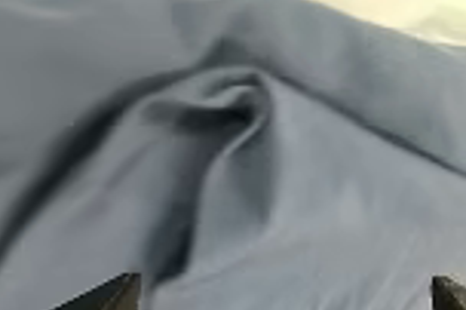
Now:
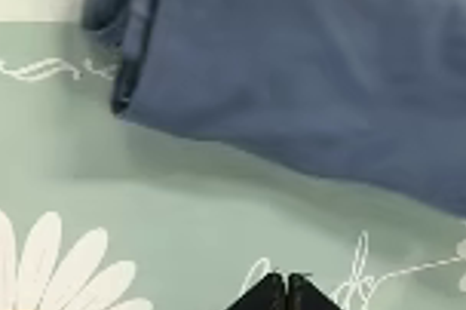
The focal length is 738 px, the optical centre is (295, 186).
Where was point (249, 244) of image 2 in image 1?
out of view
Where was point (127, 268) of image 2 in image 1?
out of view
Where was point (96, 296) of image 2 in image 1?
out of view
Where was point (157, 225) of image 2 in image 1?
out of view
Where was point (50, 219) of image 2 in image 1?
out of view
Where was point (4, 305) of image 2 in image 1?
out of view
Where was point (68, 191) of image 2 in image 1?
out of view
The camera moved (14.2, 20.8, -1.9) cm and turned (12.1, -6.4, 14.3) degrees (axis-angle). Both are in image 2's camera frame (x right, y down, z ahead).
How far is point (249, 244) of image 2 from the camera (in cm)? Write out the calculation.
In image 1: out of view, so can't triangulate
Depth ≈ 34.6 cm
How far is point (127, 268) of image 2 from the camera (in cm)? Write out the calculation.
In image 1: out of view, so can't triangulate
Depth ≈ 31.1 cm
